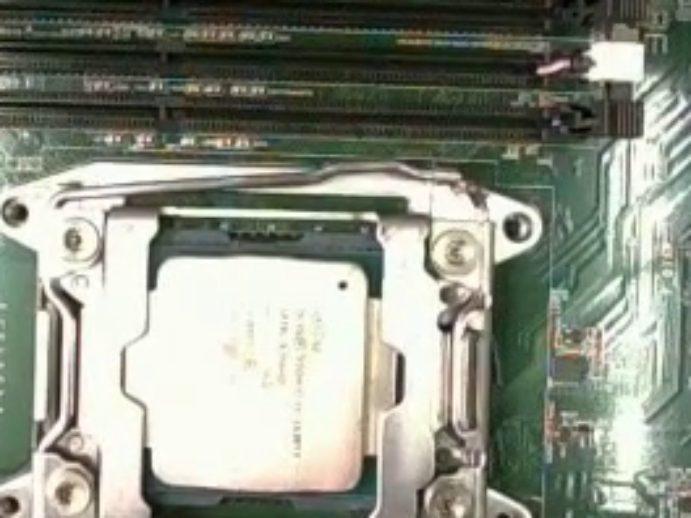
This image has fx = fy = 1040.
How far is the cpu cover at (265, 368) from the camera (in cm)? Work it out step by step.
Actual span ≈ 8.3 cm
Edge pixels: (32, 360), (487, 377)
Span in the image = √((487 − 32)² + (377 − 360)²) = 455 px
Depth = focal length × actual span / span in the image = 1040 × 8.3 / 455 = 19.0 cm
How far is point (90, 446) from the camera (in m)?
0.193
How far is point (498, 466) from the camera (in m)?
0.195
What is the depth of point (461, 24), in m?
0.192
